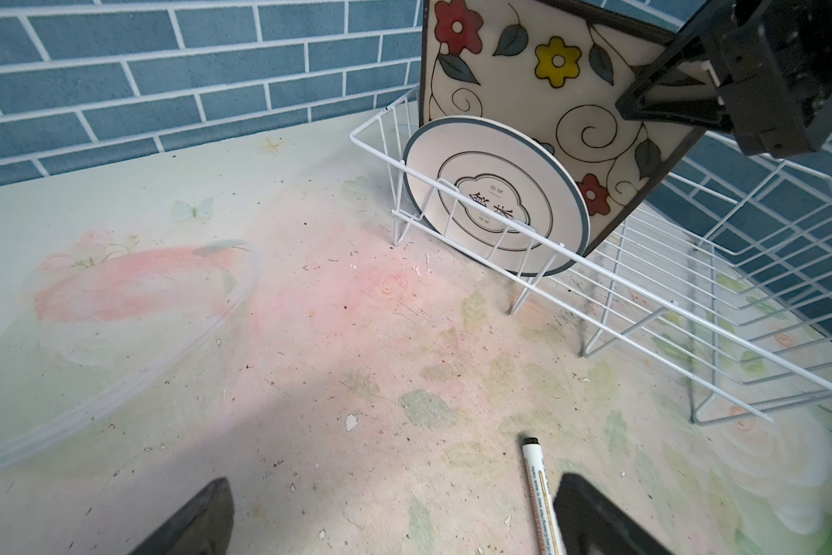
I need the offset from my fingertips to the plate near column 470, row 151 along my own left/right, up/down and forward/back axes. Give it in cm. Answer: 6.8 centimeters to the right / 6.7 centimeters up / 23.4 centimeters forward
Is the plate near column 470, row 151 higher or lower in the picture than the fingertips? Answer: higher
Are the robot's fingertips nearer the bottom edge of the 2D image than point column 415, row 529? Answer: no
